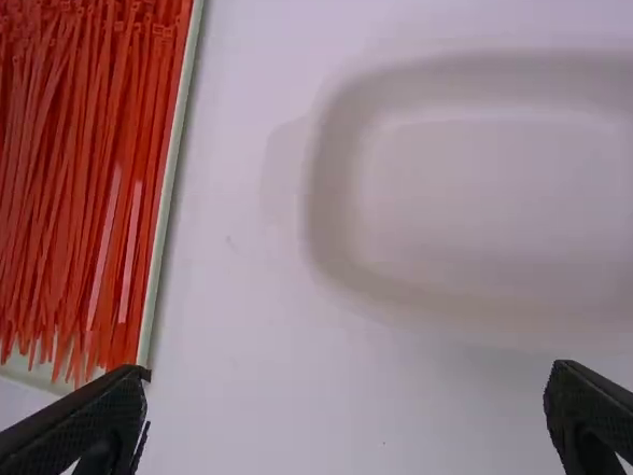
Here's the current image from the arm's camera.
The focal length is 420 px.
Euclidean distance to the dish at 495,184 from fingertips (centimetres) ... 17.2
